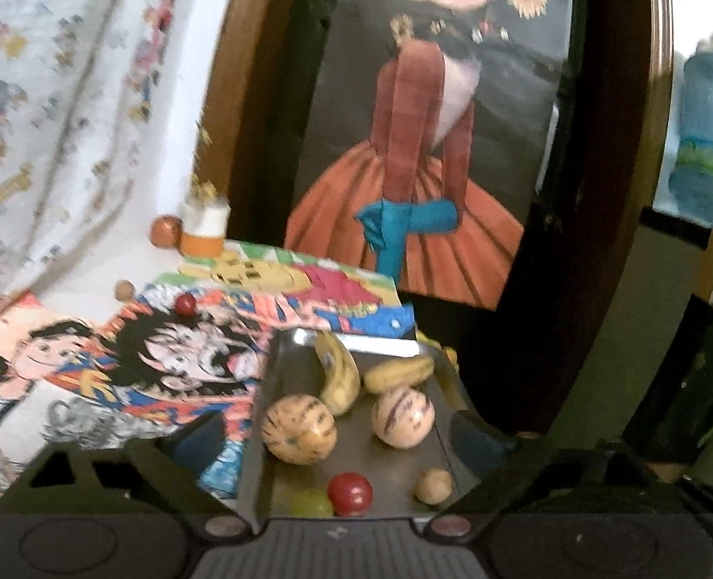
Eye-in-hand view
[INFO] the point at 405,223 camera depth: 93.6 centimeters
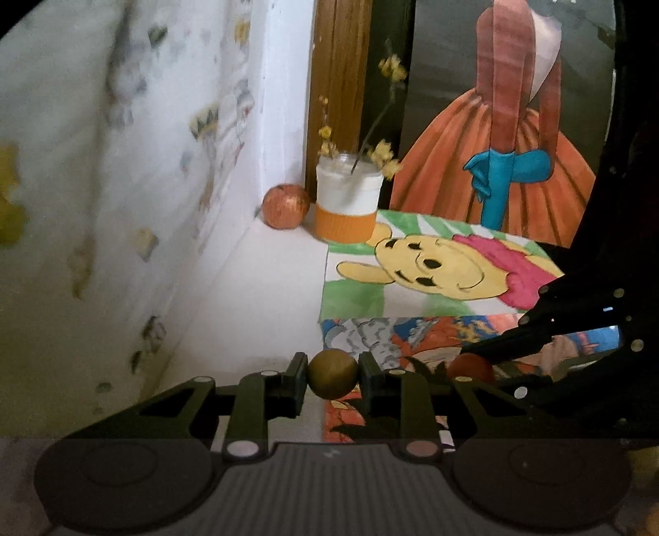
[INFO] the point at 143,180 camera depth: 13.1 centimeters
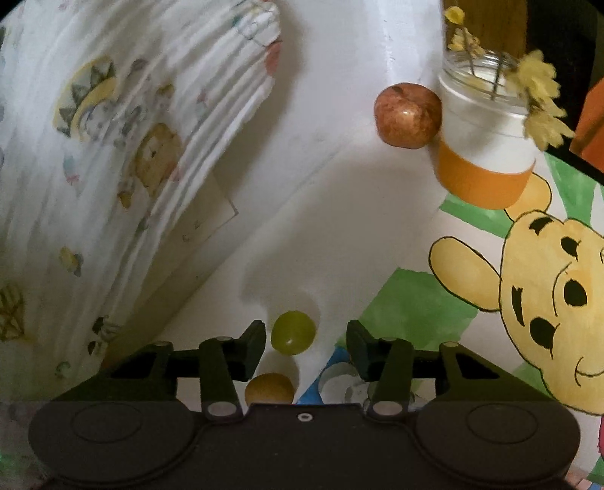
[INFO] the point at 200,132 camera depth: 12.7 centimeters
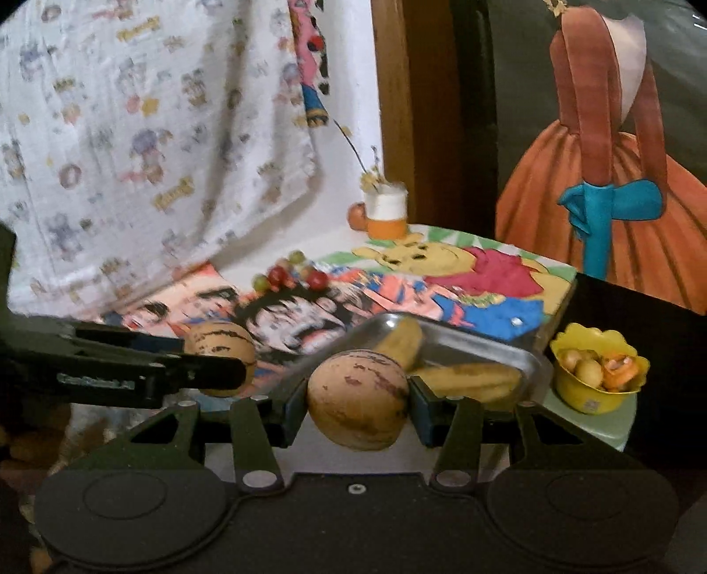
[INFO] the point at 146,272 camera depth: 43.0 centimeters
